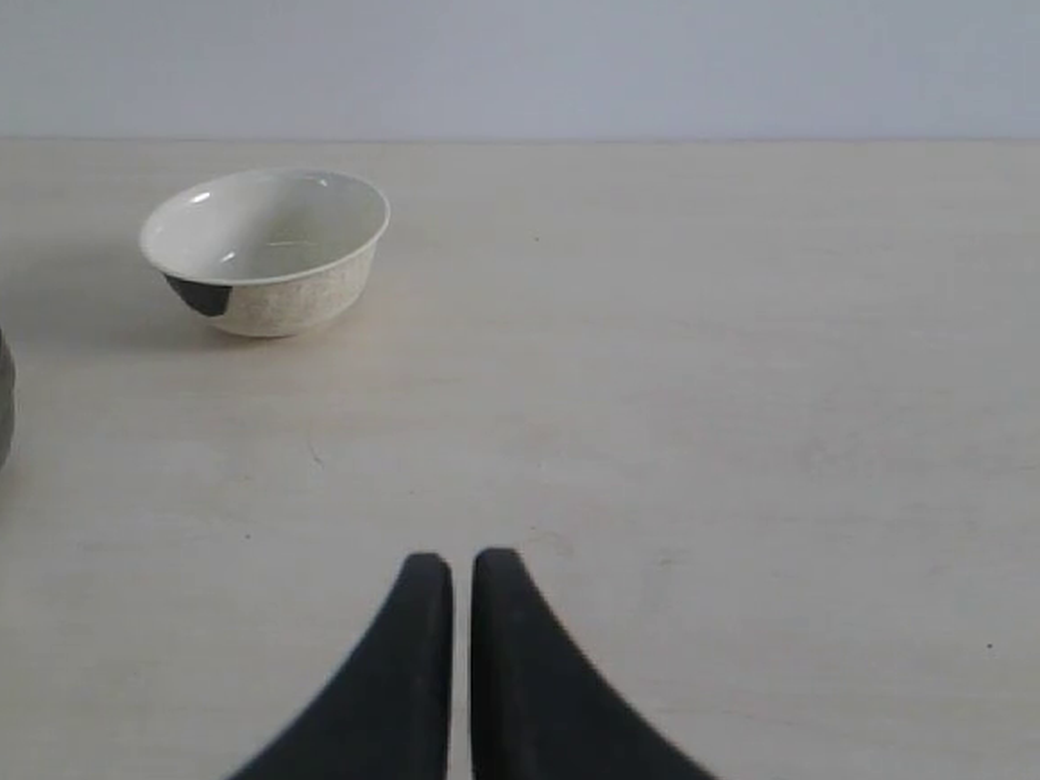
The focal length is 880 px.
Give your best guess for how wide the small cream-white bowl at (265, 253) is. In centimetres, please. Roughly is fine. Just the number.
11
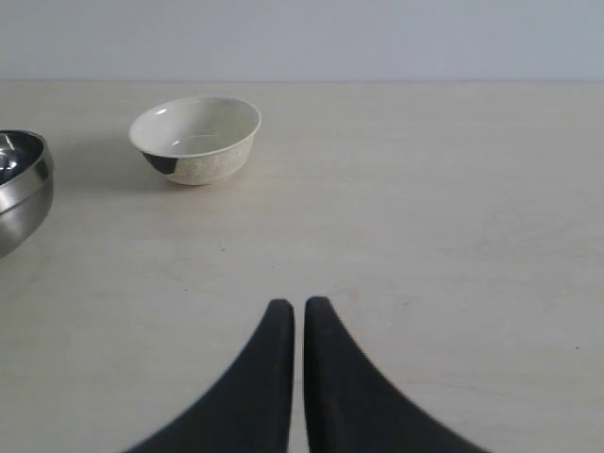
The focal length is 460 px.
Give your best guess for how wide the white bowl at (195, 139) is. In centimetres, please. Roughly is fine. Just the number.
11
